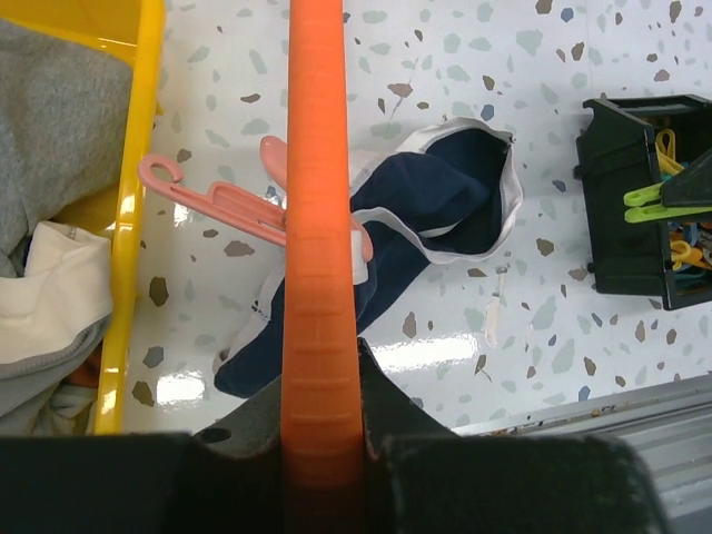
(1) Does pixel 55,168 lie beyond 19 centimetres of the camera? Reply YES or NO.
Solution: YES.
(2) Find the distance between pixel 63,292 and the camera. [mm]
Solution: Roughly 212 millimetres.
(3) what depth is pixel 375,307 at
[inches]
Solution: Roughly 13 inches.
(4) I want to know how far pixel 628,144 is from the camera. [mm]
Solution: Roughly 335 millimetres.
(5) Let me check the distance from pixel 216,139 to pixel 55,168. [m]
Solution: Roughly 0.11 metres.
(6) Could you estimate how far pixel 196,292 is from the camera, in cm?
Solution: Roughly 31 centimetres.
